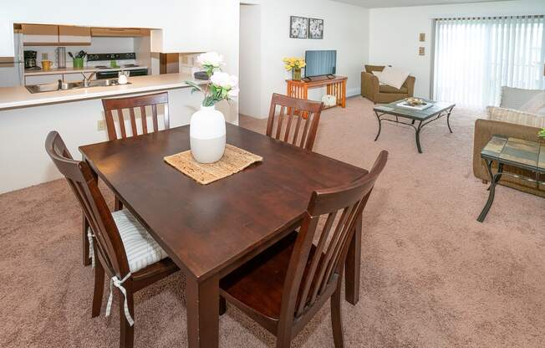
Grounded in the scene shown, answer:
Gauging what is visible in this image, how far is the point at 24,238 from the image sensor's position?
245 centimetres

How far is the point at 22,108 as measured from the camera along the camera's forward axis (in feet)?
9.94

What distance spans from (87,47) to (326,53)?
165 inches

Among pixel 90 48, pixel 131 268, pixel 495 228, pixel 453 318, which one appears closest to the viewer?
pixel 131 268

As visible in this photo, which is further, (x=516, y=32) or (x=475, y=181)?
(x=516, y=32)

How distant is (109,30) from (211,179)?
17.0ft

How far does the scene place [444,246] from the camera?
7.98ft

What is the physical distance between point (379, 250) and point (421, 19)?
22.7 ft

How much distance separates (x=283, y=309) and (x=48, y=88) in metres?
3.56

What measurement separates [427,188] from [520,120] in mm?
946

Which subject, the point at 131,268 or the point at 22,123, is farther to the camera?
the point at 22,123

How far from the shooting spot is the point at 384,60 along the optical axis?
27.2 feet

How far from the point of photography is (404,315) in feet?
5.97

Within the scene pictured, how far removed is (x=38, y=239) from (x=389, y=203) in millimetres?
2665

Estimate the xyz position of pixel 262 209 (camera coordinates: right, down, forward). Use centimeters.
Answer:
(-4, 13, 136)

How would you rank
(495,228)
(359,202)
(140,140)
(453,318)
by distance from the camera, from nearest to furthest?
(359,202)
(453,318)
(140,140)
(495,228)

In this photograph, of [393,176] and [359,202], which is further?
[393,176]

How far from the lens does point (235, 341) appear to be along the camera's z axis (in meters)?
1.66

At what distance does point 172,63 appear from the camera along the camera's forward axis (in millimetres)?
6254

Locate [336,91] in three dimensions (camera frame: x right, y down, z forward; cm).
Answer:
(127, -164, 712)

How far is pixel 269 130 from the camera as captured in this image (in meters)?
2.41

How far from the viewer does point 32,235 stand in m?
2.48

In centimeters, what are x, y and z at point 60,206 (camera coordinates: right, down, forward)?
(-172, 26, 290)
